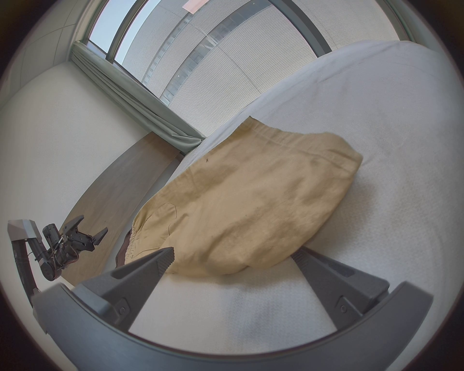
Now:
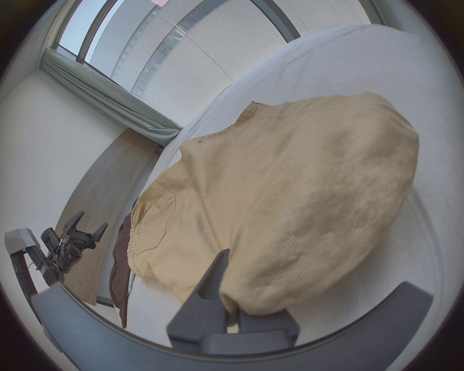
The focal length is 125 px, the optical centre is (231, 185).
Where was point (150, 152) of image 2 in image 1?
[171, 158]
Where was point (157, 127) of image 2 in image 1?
[180, 135]
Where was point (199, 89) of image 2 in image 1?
[225, 100]
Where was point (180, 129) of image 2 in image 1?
[203, 139]
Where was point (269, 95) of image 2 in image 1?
[303, 121]
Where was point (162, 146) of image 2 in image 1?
[183, 153]
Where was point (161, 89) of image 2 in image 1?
[187, 97]
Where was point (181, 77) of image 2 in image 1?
[208, 87]
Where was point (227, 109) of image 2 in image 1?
hidden
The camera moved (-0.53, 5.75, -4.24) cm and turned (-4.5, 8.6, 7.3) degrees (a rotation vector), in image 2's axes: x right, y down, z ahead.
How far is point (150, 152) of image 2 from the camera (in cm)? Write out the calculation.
Match in image 1: (171, 158)
Lens distortion: too large to triangulate
Depth by eye: about 112.8 cm
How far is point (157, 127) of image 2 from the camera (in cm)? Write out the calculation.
Match in image 1: (180, 135)
Lens distortion: too large to triangulate
Depth by eye: about 104.1 cm
